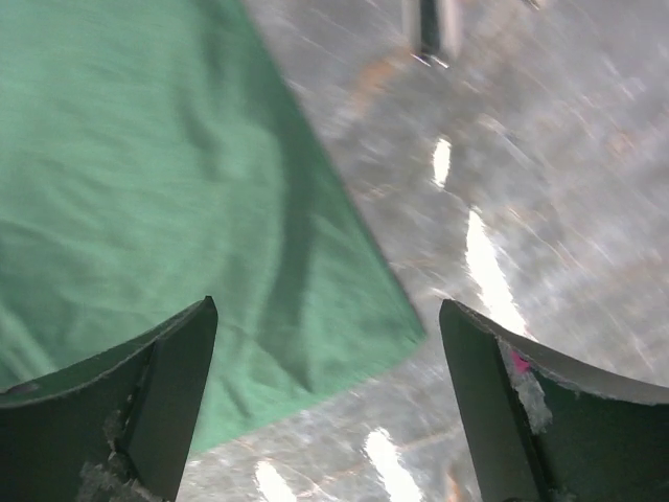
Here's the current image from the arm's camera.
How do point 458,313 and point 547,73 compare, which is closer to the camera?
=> Point 458,313.
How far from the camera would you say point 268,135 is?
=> 19.1 centimeters.
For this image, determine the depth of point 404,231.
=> 19.5 centimeters.
